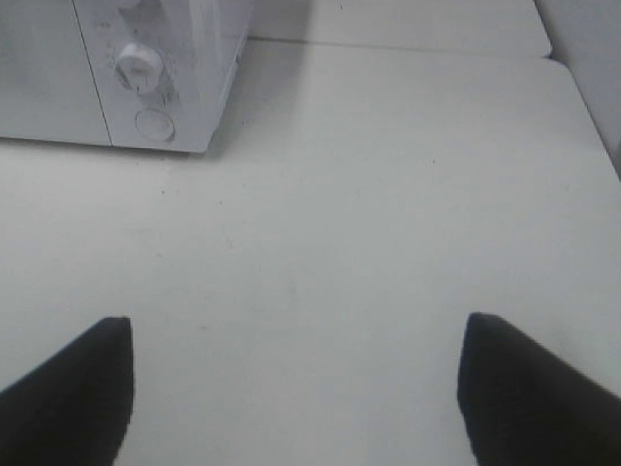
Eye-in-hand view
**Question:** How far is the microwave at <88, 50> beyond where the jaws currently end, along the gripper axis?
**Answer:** ~39.5 cm

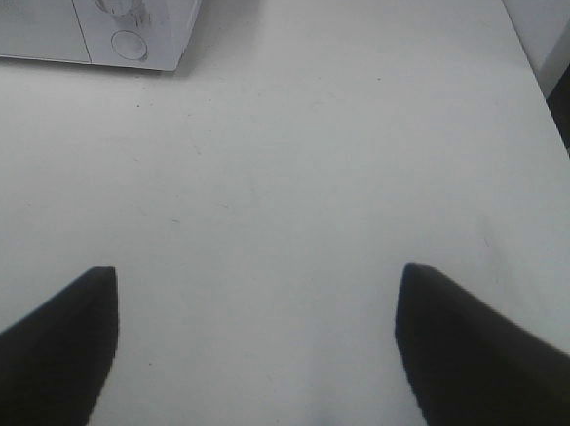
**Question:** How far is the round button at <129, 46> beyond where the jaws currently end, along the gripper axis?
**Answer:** ~41.7 cm

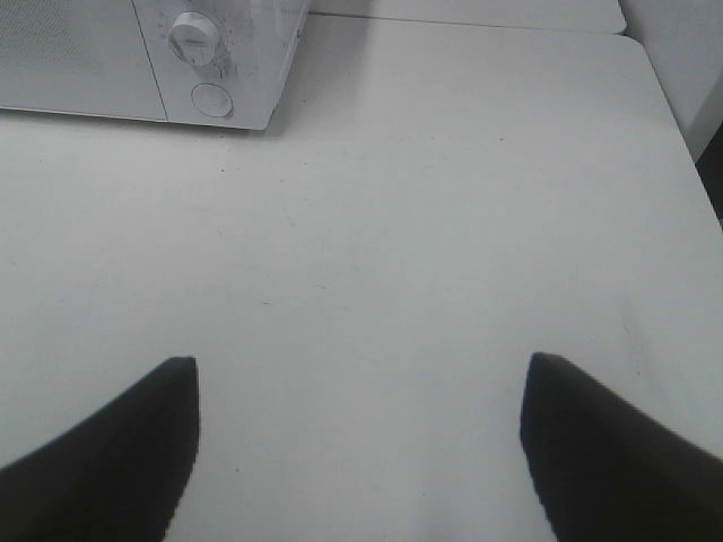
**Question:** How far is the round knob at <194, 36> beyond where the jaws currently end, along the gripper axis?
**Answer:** ~36.8 cm

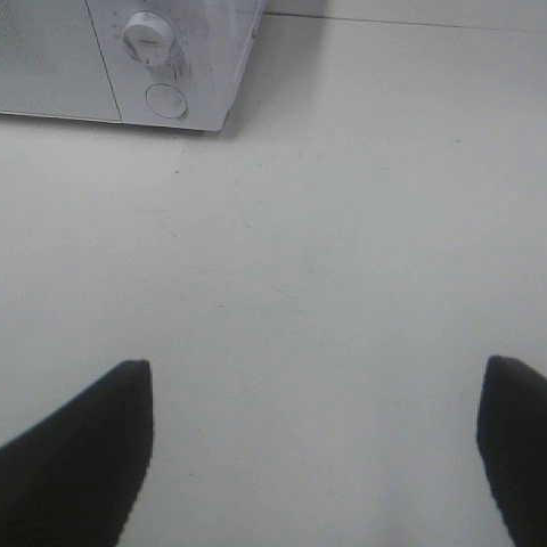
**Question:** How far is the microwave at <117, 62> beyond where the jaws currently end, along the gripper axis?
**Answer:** ~40.2 cm

